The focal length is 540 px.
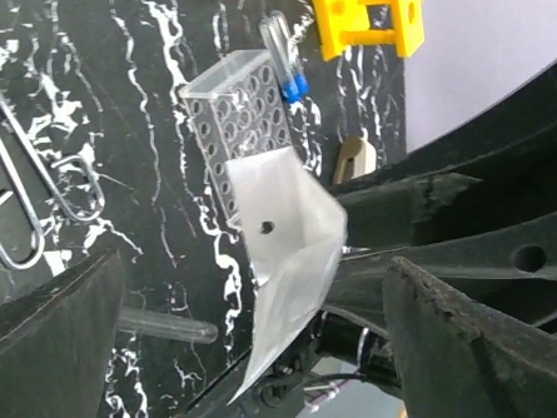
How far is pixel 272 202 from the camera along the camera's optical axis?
0.573ft

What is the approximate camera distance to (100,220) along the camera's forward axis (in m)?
0.366

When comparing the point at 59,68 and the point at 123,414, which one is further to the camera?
the point at 123,414

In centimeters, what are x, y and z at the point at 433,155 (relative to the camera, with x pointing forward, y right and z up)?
(19.3, 5.5, 1.9)

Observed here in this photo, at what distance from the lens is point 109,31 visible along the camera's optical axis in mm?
344

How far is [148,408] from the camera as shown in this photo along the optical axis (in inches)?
17.12

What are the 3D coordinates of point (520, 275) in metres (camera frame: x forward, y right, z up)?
(0.164, 0.072, -0.020)

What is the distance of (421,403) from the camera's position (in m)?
0.100

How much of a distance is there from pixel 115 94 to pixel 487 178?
25.3cm

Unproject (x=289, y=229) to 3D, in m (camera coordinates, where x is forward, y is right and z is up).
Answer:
(0.176, 0.003, -0.007)

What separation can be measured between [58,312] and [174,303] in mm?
351

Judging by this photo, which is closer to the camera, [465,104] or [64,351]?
[64,351]

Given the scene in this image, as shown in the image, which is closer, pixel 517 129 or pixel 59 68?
pixel 517 129

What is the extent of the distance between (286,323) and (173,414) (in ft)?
1.099

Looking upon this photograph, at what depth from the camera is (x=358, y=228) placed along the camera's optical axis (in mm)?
207

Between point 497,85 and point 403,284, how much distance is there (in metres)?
0.645

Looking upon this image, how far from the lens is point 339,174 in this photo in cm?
60.7

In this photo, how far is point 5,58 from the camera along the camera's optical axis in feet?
0.960

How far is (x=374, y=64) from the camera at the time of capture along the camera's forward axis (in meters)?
0.646

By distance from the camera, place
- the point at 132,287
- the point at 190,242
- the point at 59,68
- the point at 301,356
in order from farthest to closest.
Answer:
the point at 301,356 → the point at 190,242 → the point at 132,287 → the point at 59,68

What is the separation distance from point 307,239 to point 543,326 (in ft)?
0.289

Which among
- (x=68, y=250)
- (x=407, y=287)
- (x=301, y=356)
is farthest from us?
(x=301, y=356)

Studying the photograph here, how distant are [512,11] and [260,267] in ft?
1.972
